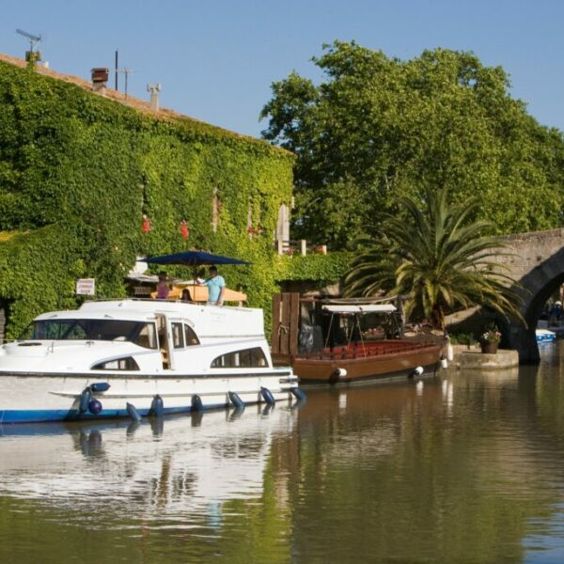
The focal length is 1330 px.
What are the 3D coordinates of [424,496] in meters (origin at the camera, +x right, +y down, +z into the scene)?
(1.80, 2.71, 16.73)

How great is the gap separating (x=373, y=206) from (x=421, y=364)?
20998 mm

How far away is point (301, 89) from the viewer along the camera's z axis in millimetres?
64438

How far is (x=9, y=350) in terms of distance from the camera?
933 inches

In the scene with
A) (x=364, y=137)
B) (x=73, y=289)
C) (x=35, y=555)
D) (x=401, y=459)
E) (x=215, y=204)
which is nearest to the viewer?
(x=35, y=555)

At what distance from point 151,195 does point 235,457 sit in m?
19.9

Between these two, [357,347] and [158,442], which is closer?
[158,442]

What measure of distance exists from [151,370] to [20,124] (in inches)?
492

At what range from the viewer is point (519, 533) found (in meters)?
14.4

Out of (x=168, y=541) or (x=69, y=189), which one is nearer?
(x=168, y=541)

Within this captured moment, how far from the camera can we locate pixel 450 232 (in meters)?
45.2

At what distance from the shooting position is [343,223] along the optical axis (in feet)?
195

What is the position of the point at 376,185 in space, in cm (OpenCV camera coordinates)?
(421, -429, 5912)

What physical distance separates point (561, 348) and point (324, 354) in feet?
106

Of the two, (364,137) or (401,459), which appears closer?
(401,459)

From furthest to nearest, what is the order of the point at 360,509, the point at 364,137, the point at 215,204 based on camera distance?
1. the point at 364,137
2. the point at 215,204
3. the point at 360,509

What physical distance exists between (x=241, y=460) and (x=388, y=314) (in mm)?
22808

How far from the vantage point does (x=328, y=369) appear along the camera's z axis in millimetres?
33812

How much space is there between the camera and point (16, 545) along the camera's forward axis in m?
13.5

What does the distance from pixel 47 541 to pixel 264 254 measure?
107 feet

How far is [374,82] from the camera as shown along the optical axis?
59.6 m

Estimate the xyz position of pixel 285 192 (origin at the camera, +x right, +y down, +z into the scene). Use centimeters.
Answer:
(12, -325, 4806)

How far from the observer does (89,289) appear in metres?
30.2
